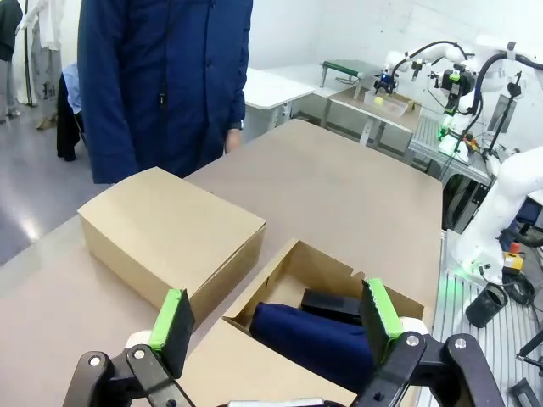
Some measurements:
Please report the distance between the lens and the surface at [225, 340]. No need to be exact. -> 12 inches
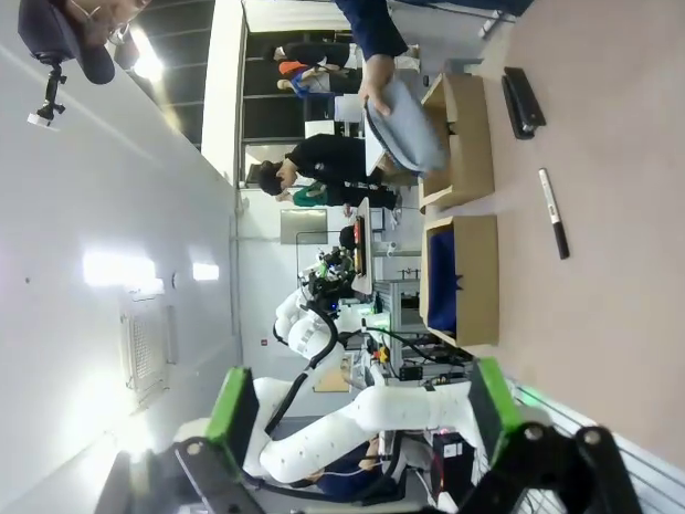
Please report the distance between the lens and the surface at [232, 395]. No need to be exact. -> 5 inches
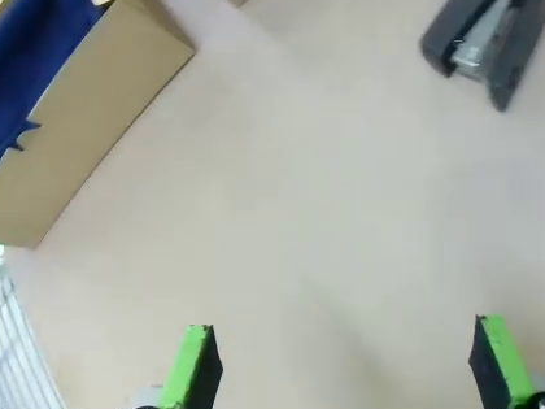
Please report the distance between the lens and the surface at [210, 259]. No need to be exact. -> 12 inches
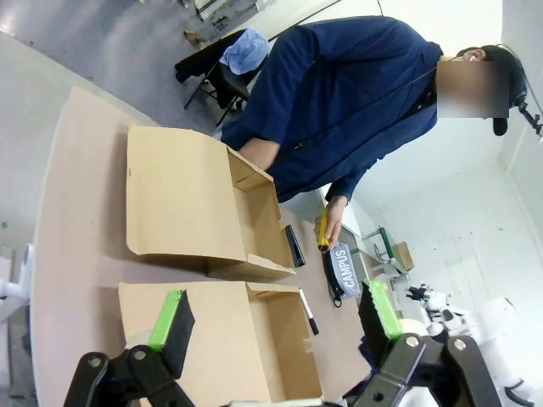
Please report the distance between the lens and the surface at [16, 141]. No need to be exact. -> 35 inches
